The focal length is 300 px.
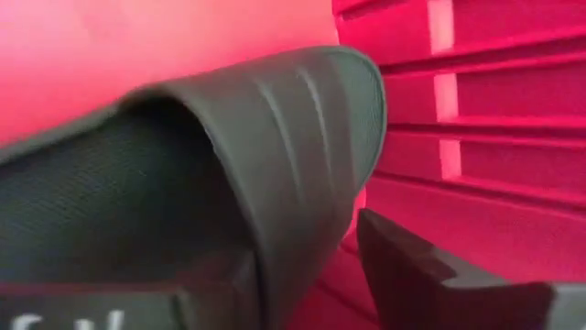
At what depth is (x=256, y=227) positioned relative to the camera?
0.087 metres

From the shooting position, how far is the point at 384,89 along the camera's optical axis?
0.147m

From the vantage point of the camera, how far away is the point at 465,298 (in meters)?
0.053

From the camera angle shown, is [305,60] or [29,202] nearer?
[29,202]

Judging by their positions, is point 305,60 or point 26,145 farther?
point 305,60

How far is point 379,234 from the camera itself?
0.283 feet

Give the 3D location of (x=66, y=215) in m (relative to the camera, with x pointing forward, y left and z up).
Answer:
(0.087, 0.067, -0.015)

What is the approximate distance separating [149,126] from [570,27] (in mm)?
144

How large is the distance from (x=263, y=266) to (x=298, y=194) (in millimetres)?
27

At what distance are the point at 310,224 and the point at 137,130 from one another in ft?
0.225

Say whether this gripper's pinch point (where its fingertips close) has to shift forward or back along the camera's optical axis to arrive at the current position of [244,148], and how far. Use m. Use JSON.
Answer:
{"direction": "back", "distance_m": 0.025}

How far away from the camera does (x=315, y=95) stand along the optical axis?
0.109 m

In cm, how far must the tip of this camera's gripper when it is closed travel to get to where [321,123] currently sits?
3.4

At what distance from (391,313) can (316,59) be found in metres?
0.091

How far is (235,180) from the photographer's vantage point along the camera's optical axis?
83 millimetres

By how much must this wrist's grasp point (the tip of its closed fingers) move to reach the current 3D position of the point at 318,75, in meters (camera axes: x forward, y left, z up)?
(0.004, 0.000, 0.053)

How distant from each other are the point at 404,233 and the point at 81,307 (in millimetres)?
74

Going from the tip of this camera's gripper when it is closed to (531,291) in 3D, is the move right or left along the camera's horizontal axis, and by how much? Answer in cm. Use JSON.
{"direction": "right", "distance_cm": 2.3}

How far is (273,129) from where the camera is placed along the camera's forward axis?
3.62 inches

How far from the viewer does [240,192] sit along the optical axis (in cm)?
8.4

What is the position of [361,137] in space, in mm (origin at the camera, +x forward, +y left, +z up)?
(135, -32, 13)

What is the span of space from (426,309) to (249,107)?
68 mm

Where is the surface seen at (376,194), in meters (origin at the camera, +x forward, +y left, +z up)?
(0.183, -0.053, -0.018)

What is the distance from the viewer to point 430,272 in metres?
0.063
